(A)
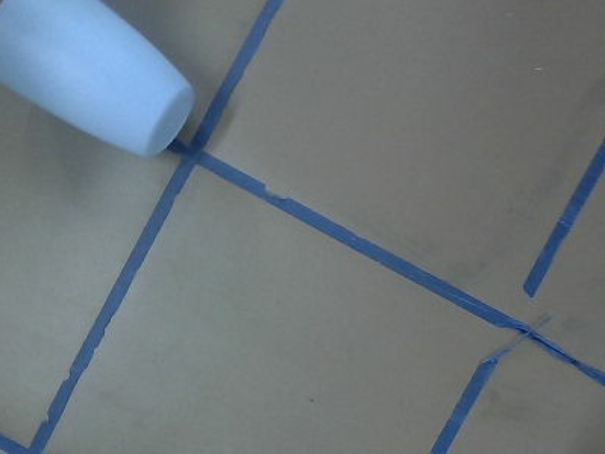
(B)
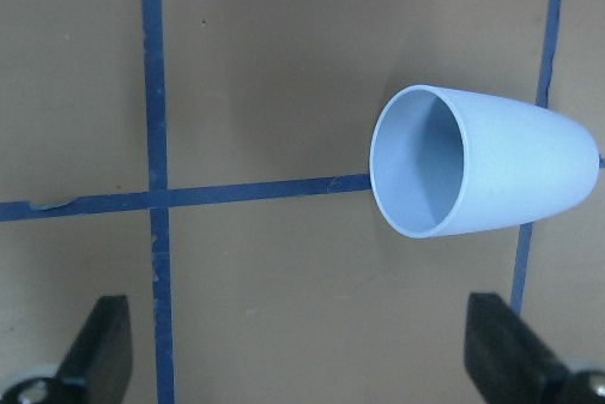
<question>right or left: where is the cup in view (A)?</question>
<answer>Left</answer>
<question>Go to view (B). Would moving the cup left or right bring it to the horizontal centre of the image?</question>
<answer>Left</answer>
